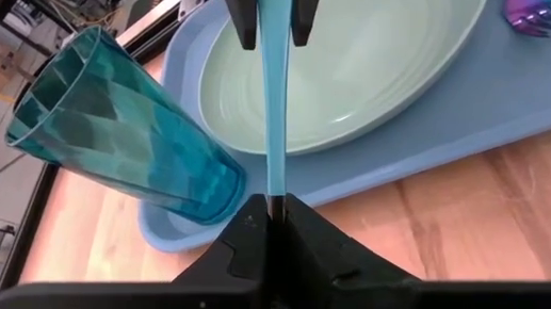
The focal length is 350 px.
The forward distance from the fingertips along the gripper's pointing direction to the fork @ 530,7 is 13.0 cm.
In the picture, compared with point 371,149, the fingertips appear lower.
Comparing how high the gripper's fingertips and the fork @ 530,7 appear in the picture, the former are lower.
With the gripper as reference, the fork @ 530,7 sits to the right.
